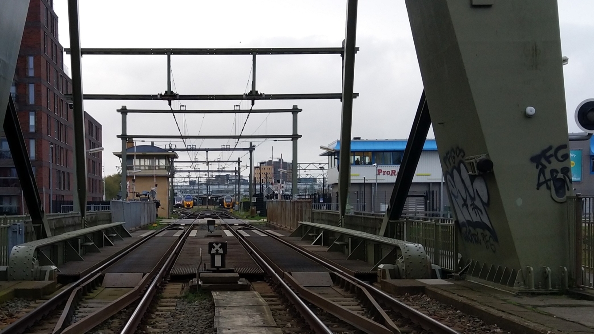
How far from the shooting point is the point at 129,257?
69.6ft

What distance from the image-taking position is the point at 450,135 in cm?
1333

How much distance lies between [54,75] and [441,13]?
66.3 meters

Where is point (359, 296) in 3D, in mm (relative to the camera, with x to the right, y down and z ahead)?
(989, 2076, 12864)

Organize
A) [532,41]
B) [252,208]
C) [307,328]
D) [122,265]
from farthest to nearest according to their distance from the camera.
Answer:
[252,208], [122,265], [532,41], [307,328]

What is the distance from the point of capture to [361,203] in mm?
57050

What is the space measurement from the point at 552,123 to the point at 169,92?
1725 centimetres

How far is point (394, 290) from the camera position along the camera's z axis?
1326 centimetres

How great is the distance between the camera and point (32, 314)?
9.65 metres

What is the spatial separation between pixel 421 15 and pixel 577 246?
4.54m

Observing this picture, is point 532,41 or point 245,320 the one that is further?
point 532,41

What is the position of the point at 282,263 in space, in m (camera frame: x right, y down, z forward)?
(-0.37, 2.33, 18.96)

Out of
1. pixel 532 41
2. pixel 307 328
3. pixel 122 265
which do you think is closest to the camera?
pixel 307 328

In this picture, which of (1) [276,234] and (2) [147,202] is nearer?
(1) [276,234]

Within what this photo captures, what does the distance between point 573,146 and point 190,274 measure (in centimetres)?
1714

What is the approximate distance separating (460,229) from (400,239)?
3.03 metres

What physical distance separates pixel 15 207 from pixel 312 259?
53.1 metres

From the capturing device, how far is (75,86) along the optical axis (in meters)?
19.6

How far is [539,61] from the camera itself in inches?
485

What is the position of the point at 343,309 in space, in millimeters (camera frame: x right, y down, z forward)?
(578, 1814, 10137)

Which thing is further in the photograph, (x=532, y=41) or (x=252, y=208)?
(x=252, y=208)

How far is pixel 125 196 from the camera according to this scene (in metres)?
44.2

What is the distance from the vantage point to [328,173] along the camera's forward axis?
74386 millimetres
